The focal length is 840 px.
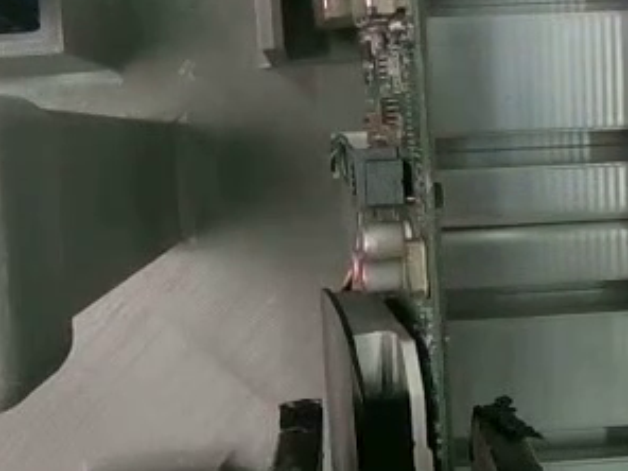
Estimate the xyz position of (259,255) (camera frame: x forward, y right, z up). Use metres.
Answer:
(0.214, -0.013, -0.005)

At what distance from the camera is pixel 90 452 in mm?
220

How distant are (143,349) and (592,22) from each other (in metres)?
0.143

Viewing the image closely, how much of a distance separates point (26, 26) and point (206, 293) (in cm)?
8.0

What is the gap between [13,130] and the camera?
75mm

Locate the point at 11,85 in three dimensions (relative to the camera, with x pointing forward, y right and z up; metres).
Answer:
(0.209, -0.075, 0.037)

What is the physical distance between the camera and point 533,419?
0.224m

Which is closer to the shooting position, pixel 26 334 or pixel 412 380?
pixel 26 334

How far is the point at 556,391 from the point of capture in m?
0.223

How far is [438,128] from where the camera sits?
0.215 m

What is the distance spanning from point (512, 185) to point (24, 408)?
0.137m

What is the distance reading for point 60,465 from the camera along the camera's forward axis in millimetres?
220

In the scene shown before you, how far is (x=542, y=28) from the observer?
0.693ft

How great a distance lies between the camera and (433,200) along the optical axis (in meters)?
0.137

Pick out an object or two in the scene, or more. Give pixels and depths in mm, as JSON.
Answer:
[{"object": "gpu", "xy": [391, 183], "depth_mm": 140}]

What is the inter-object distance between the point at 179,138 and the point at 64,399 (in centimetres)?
7.2

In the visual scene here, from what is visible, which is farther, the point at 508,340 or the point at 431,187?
the point at 508,340

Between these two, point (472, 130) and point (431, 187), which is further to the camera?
point (472, 130)
